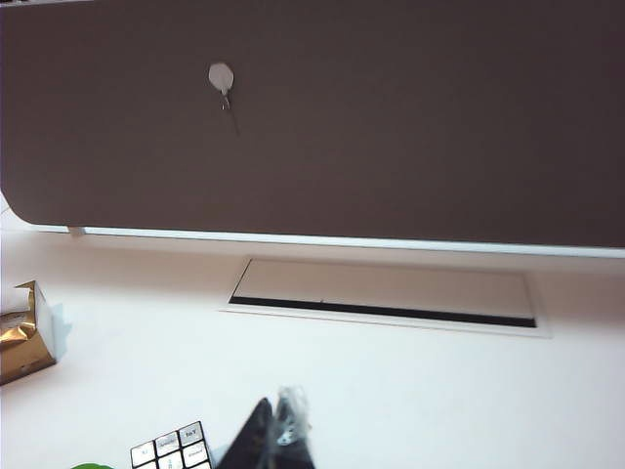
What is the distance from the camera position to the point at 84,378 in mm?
489

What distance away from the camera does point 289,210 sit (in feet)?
2.05

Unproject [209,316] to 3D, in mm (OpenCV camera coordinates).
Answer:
(-135, 103, 553)

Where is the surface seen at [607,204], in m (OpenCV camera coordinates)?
(0.347, -0.034, 0.533)

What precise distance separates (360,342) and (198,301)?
22.0 cm

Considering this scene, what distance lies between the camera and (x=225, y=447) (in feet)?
1.35

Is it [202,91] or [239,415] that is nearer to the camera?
[239,415]

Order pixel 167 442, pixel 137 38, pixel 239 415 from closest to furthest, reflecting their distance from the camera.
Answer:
pixel 167 442, pixel 239 415, pixel 137 38

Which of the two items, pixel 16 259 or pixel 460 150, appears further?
pixel 16 259

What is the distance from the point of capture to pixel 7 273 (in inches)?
26.06

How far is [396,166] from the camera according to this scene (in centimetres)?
55.4

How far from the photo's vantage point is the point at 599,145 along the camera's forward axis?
1.615ft

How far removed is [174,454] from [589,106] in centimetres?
51.7

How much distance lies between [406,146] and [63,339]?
1.561 ft

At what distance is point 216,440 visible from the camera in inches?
16.39

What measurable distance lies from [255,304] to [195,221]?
0.601 ft

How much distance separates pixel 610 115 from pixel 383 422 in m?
0.40

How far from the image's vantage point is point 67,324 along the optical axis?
561 millimetres

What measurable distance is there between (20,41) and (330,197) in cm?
42.8

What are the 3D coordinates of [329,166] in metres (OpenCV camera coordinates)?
(0.015, -0.086, 0.571)

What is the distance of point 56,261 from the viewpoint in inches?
26.73

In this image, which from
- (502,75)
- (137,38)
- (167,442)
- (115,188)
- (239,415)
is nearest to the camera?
(167,442)

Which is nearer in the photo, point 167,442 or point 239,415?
point 167,442
